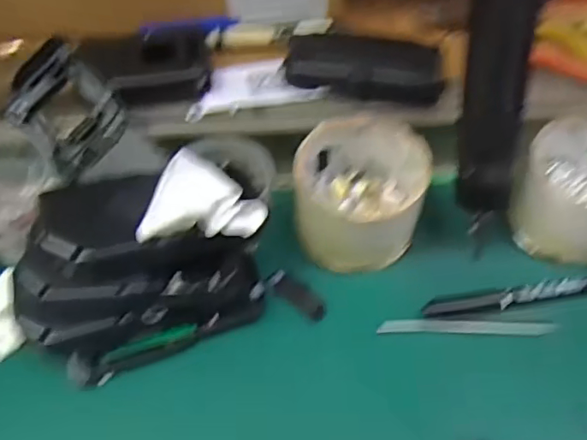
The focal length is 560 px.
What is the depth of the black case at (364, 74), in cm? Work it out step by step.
Edge pixels: (283, 63), (444, 82)
Actual size ≈ 10.8 cm
Size in the image = √((444 - 283)² + (82 - 63)²) = 162 px
Distance = focal length · actual size / size in the image = 560 · 10.8 / 162 = 37.3 cm
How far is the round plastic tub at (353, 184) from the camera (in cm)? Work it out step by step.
Edge pixels: (361, 114), (361, 271)
Actual size ≈ 10.1 cm
Size in the image = 271 - 114 = 157 px
Distance = focal length · actual size / size in the image = 560 · 10.1 / 157 = 36.0 cm
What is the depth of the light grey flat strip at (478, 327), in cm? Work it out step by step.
Edge pixels: (380, 326), (555, 328)
Actual size ≈ 10.6 cm
Size in the image = √((555 - 380)² + (328 - 326)²) = 175 px
Distance = focal length · actual size / size in the image = 560 · 10.6 / 175 = 33.9 cm
